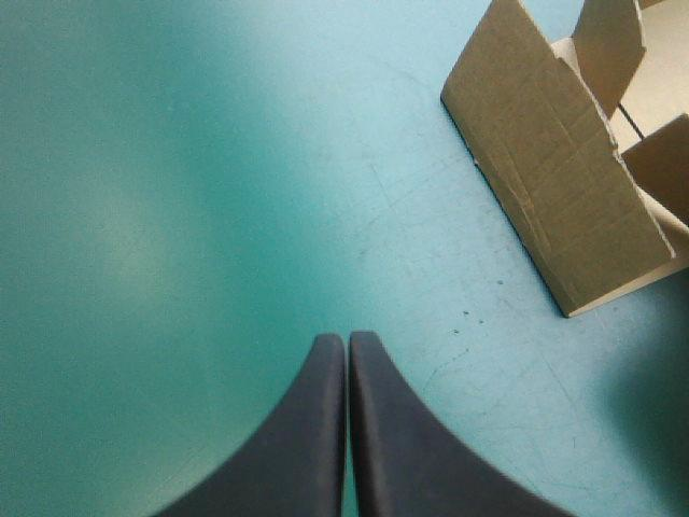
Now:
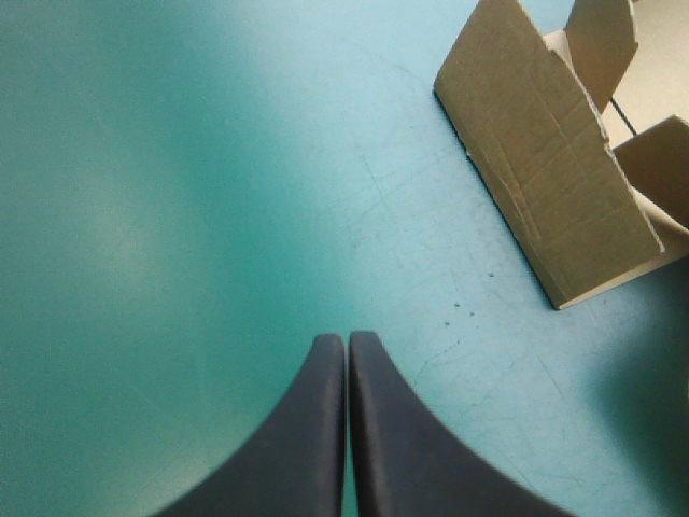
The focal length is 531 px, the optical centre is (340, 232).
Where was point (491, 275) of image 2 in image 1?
[500, 282]
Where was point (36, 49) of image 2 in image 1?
[45, 56]
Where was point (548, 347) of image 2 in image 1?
[558, 355]
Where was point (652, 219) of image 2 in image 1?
[663, 224]
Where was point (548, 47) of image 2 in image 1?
[556, 55]
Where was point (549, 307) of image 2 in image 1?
[559, 315]
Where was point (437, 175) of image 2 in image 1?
[445, 182]
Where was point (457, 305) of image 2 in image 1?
[465, 312]
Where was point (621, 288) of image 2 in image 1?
[632, 295]
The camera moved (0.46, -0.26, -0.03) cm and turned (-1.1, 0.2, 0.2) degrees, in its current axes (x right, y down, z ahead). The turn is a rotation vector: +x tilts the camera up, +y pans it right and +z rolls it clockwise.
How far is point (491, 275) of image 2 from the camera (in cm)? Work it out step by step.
Same point in image 1: (500, 282)
Lens distortion: small
Without the rotation = (500, 282) rotated by (1.1, -0.2, -0.2) degrees = (498, 271)
Disparity in x = 498 - 491 = 7 px, too small to triangulate
Depth by eye ≈ 34.9 cm
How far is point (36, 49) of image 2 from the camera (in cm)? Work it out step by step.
Same point in image 1: (45, 56)
Lens distortion: small
Without the rotation = (45, 56) rotated by (1.1, -0.2, -0.2) degrees = (40, 45)
Disparity in x = 40 - 36 = 4 px, too small to triangulate
Depth by eye ≈ 46.1 cm
